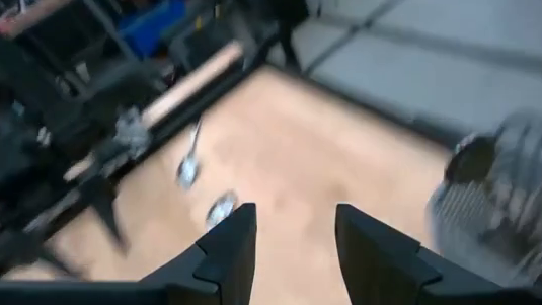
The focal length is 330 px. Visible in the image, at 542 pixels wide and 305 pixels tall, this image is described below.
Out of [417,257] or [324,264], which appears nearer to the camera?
[417,257]

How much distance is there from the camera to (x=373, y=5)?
2.369 meters

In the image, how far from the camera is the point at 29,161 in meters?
0.277

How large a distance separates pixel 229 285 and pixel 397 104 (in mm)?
1737

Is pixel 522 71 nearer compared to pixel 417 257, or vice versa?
pixel 417 257

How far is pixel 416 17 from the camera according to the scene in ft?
6.777

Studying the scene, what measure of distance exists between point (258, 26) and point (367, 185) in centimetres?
239.0

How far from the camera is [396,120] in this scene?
1.476ft

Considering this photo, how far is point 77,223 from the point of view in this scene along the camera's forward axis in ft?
2.016

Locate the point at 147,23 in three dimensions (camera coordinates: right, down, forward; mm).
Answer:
(-924, -960, 2432)

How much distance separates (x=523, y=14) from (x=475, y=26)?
8.45 inches

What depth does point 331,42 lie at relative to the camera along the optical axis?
89.72 inches

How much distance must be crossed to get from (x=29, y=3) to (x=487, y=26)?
2.822m

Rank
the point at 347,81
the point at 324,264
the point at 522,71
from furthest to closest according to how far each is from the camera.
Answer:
the point at 347,81, the point at 522,71, the point at 324,264

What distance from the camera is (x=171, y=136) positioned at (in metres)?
0.671

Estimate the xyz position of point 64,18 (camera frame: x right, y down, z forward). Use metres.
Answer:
(-1.729, -1.118, 2.702)

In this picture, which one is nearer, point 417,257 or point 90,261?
point 417,257

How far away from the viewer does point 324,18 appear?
2.531m

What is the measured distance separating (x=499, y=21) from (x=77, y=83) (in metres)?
2.995

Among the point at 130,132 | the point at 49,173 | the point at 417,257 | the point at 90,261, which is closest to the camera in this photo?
the point at 417,257

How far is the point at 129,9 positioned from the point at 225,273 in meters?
3.395

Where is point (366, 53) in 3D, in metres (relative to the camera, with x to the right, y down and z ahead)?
(0.588, -0.613, 2.032)

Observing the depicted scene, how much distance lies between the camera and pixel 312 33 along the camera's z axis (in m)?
2.456
